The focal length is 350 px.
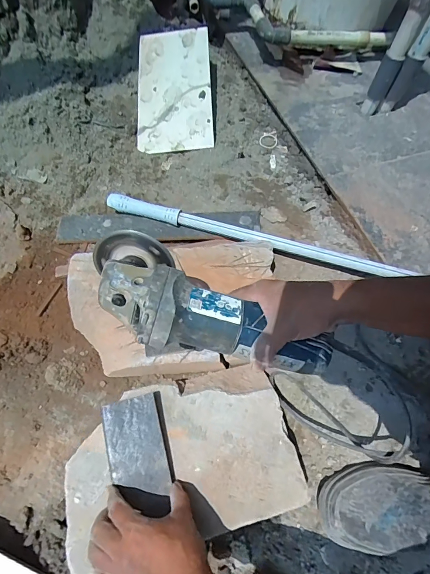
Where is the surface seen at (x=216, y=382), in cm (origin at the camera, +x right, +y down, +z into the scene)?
(0.2, 14.1, 51.2)

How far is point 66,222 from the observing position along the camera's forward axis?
2.286 feet

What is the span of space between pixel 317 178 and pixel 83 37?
67.1 cm

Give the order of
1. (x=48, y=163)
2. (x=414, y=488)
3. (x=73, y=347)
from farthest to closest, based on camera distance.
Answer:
(x=48, y=163) > (x=73, y=347) > (x=414, y=488)

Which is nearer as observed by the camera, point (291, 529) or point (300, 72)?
point (291, 529)

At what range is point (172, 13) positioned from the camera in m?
1.154

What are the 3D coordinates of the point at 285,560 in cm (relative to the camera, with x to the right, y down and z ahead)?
(9.5, 37.0, 47.2)

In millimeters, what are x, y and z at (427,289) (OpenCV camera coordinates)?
(207, 3, 337)

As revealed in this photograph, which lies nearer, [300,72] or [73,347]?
[73,347]

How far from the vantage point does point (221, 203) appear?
702 mm

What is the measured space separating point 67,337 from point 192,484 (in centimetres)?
32.6

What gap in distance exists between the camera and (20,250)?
0.687 meters

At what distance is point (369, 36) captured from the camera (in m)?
0.872

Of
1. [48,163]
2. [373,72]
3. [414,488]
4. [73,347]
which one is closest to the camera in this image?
[414,488]

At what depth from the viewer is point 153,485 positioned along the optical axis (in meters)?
0.426

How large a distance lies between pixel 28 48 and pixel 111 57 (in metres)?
0.201

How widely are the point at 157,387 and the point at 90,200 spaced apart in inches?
17.48

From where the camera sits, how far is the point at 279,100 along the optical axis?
812 mm

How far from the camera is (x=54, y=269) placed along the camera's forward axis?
66.9cm

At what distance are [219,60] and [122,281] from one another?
2.750 feet

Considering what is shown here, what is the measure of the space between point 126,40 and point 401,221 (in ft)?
2.629

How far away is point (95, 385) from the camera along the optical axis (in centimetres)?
56.9

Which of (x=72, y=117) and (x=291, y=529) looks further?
(x=72, y=117)
